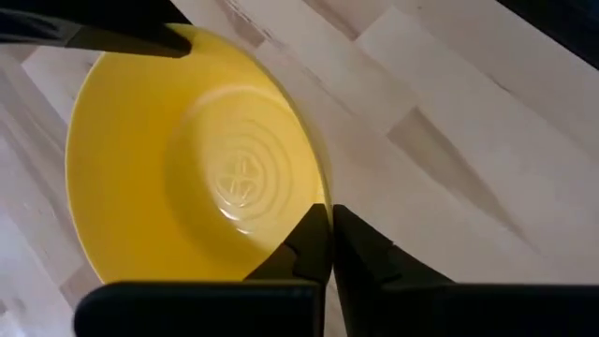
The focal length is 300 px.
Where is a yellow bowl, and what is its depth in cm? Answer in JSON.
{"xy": [194, 179], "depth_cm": 14.9}
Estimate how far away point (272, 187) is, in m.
0.137
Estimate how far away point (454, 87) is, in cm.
22.2
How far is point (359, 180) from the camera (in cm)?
22.2
